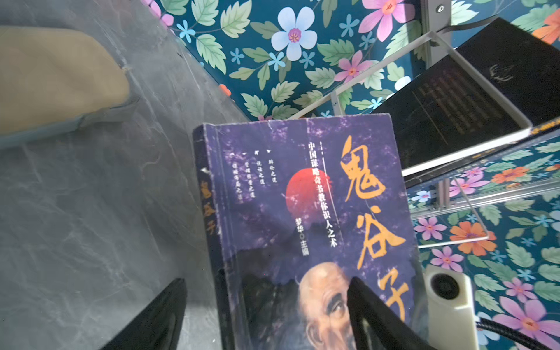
The beige cushion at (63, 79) is on the left or the right of the end effector? Answer: Left.
What is the separation between the fingertips and the purple book in m? Round it. Answer: Approx. 0.05 m.
How far ahead along the tool axis is the beige cushion from the TCP in m? Round it. Answer: Approx. 0.12 m.
